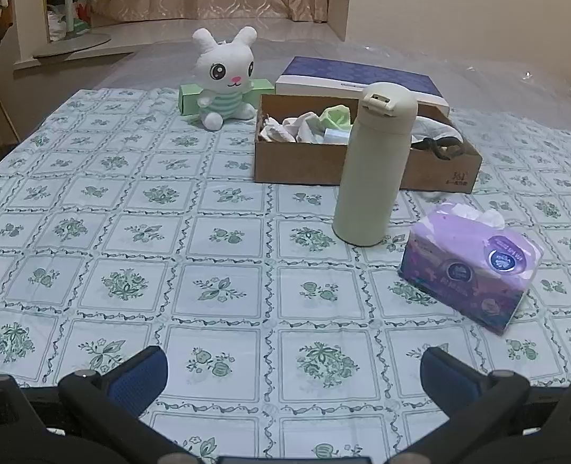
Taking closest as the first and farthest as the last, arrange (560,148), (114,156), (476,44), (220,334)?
(220,334) < (114,156) < (560,148) < (476,44)

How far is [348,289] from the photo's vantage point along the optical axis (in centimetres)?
39.5

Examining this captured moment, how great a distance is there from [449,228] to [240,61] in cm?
46.7

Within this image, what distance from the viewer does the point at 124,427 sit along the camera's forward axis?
2.71 inches

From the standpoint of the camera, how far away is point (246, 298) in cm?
37.7

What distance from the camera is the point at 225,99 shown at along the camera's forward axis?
2.235 ft

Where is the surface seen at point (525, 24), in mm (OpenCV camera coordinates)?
(1037, -933, 1328)

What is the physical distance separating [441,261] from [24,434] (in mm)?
375

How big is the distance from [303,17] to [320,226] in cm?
189.0

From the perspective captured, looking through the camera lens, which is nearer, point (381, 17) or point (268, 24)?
point (381, 17)

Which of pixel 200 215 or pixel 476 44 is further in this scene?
pixel 476 44

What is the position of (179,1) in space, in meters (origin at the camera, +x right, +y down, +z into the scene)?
(-0.603, -1.316, 1.924)

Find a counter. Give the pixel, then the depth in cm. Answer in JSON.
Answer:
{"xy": [40, 257], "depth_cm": 39.5}

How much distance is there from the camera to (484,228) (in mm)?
360

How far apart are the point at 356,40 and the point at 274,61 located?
567 mm

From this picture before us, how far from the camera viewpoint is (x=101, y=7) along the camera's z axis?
187.8 cm

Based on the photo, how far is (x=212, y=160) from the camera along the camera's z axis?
0.595 m

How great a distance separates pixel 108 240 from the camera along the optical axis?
428mm
